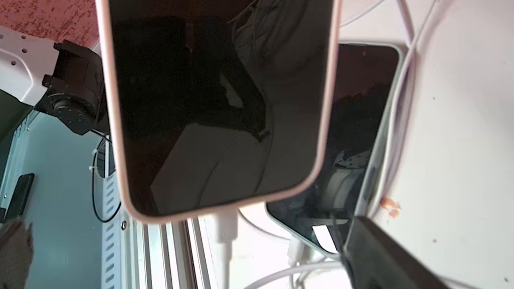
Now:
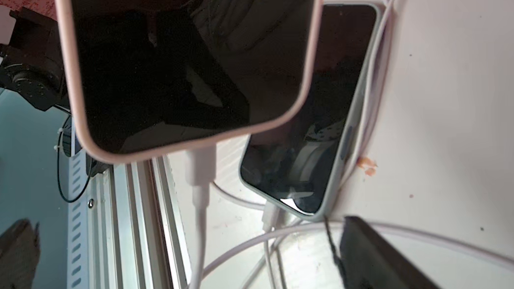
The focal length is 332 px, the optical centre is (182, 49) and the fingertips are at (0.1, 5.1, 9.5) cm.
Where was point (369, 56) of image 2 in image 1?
[392, 96]
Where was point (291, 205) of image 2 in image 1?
[318, 239]
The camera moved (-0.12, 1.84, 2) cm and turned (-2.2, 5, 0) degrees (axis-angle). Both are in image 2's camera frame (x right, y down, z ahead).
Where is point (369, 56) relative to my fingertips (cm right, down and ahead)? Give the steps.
Same point in image 1: (392, 96)
Lens distortion: small, but non-square pixels can throw off triangulation
Estimated depth ≈ 22.4 cm
Right of the camera = (x - centre x) * depth / focal length = (369 - 182) * 22.4 / 332 = 12.6 cm
Down from the camera = (y - centre y) * depth / focal length = (56 - 49) * 22.4 / 332 = 0.5 cm
From the fingertips = (right, down, depth) - fingertips = (12.6, 0.5, 22.4) - (0.1, 5.1, 9.5) = (12.5, -4.6, 12.9) cm
If I closed now, would that point be between the fingertips? no
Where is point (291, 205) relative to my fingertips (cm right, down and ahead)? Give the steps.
Same point in image 1: (318, 239)
Lens distortion: small, but non-square pixels can throw off triangulation
Estimated depth ≈ 21.9 cm
Right of the camera ≈ 7.2 cm
Down from the camera ≈ 9.6 cm
From the fingertips = (right, down, depth) - fingertips = (7.2, 9.6, 21.9) - (0.1, 5.1, 9.5) = (7.1, 4.5, 12.4) cm
If I closed now, would that point be between the fingertips? no
